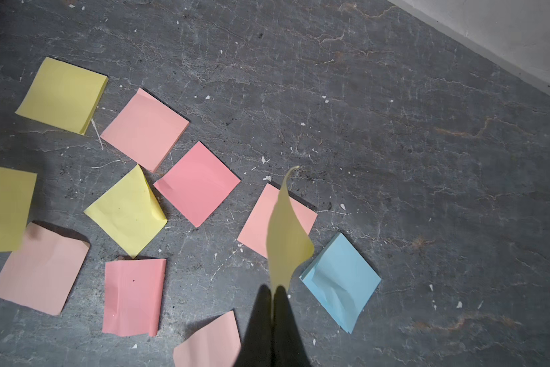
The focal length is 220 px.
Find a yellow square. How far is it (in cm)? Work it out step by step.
Position in the image: (62, 97)
Edges: (52, 125), (71, 65)
Size in the image = √((71 − 52)² + (125 − 65)²) = 63 px
True size ≈ 7.4 cm
Distance from the camera = focal length × true size / size in the image = 220 × 7.4 / 63 = 25.8 cm
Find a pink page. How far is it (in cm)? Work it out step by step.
Position in the image: (133, 286)
Edges: (104, 295), (161, 298)
Size in the image = √((161 − 104)² + (298 − 295)²) = 57 px
True size ≈ 6.2 cm
Distance from the camera = focal length × true size / size in the image = 220 × 6.2 / 57 = 23.9 cm
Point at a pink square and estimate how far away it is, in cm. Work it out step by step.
Position in the image: (200, 180)
Edges: (177, 163), (219, 204)
Size in the image = √((219 − 177)² + (204 − 163)²) = 59 px
True size ≈ 7.3 cm
Distance from the camera = focal length × true size / size in the image = 220 × 7.3 / 59 = 27.2 cm
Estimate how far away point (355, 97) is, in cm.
34.3
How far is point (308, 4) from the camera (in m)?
0.357
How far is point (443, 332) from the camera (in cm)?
30.9
